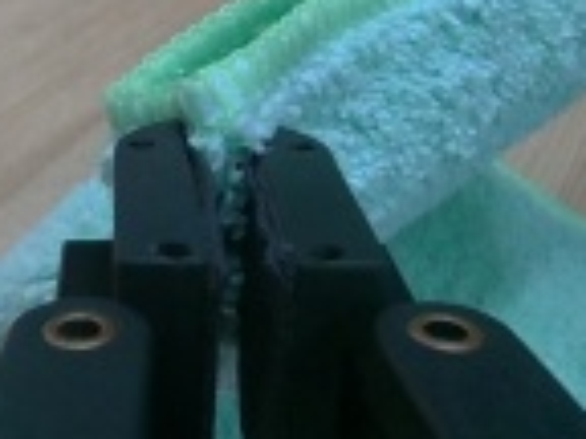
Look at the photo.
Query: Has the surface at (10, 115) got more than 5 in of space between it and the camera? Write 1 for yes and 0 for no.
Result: 1
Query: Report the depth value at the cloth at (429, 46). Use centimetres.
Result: 11.9 cm
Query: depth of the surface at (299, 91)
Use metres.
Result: 0.106 m
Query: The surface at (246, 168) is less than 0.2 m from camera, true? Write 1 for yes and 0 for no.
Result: 1
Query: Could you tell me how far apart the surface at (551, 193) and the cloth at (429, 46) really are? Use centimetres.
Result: 12.2 cm
